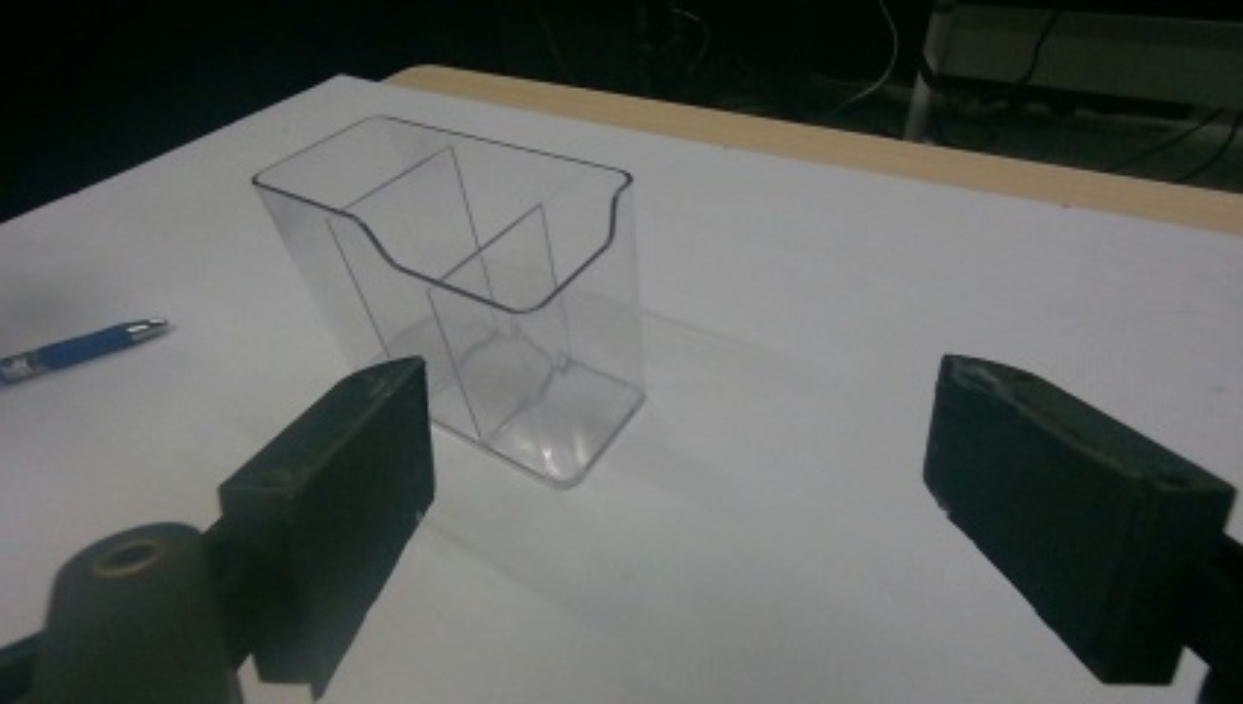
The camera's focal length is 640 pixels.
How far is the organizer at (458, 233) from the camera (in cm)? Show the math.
Real size ≈ 12.9 cm
Edge pixels: (298, 262), (641, 339)
Apparent size = sqrt((641 - 298)^2 + (339 - 262)^2) = 352 px
Distance from the camera = focal length * real size / apparent size = 640 * 12.9 / 352 = 23.5 cm
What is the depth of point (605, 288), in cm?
20.8
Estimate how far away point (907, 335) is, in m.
0.282
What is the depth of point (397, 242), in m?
0.230
